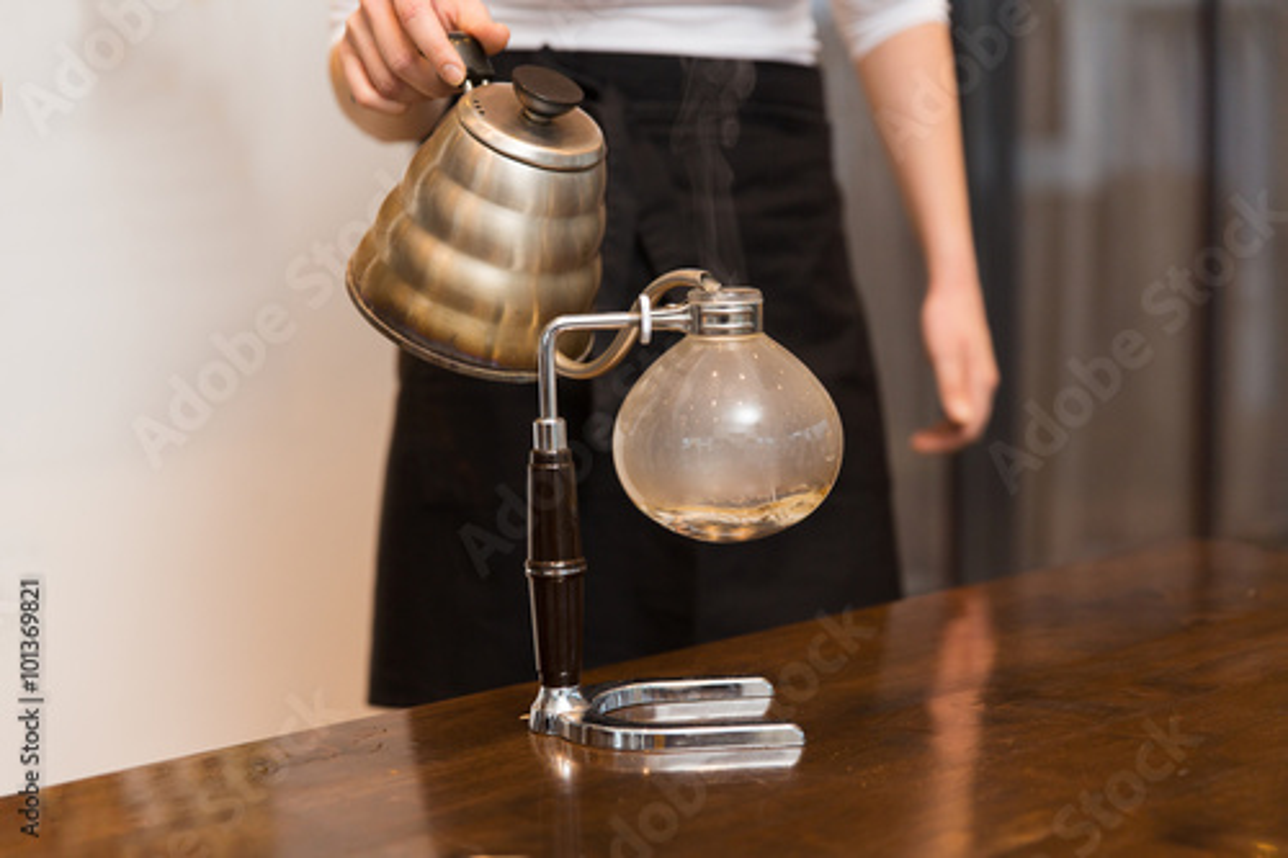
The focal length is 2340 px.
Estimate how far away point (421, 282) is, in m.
1.18
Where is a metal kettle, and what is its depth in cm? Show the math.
Pixel: (490, 228)
Endpoints: (439, 364), (549, 70)
Size in the image = sqrt((549 - 439)**2 + (364 - 70)**2) = 314 px
Real size ~ 15.9 cm
Depth = focal length * real size / size in the image = 2340 * 15.9 / 314 = 118.5 cm
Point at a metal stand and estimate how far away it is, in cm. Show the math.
Pixel: (562, 596)
Endpoints: (557, 323), (655, 751)
Size in the image = sqrt((655 - 557)**2 + (751 - 323)**2) = 439 px
Real size ~ 22.5 cm
Depth = focal length * real size / size in the image = 2340 * 22.5 / 439 = 119.9 cm
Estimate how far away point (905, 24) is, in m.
1.64
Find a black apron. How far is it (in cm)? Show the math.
Pixel: (475, 434)
Endpoints: (490, 686), (815, 73)
Size in the image = sqrt((815 - 490)**2 + (686 - 73)**2) = 694 px
Real size ~ 46.7 cm
Depth = focal length * real size / size in the image = 2340 * 46.7 / 694 = 157.5 cm
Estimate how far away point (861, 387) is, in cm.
163.9
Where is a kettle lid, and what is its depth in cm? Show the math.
Pixel: (534, 119)
Endpoints: (464, 96), (604, 148)
Size in the image = sqrt((604 - 464)**2 + (148 - 96)**2) = 149 px
Real size ~ 7.5 cm
Depth = focal length * real size / size in the image = 2340 * 7.5 / 149 = 117.8 cm
